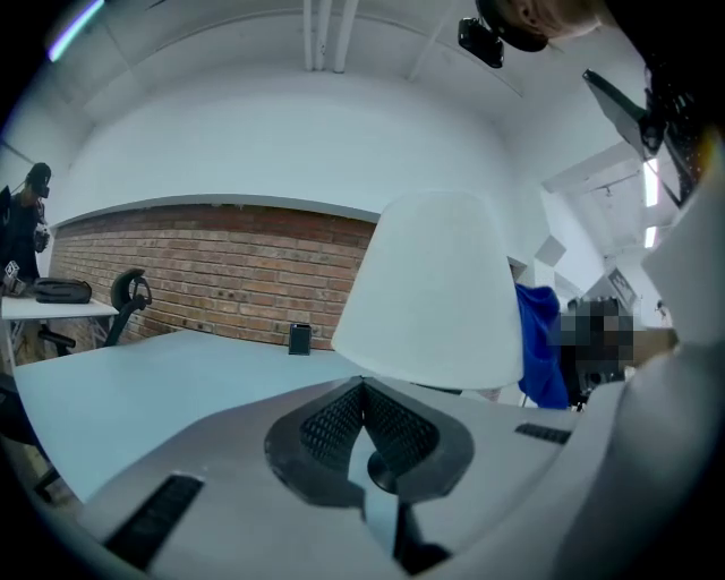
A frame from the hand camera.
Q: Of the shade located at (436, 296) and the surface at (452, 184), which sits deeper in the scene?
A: the surface at (452, 184)
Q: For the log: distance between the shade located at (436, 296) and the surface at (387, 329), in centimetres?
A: about 4.5 centimetres
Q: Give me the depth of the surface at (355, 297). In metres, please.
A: about 0.172 metres
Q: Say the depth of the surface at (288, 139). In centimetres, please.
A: about 69.1 centimetres
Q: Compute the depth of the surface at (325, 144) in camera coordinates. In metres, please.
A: about 0.733 metres
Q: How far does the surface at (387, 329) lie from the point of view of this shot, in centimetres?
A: about 13.0 centimetres
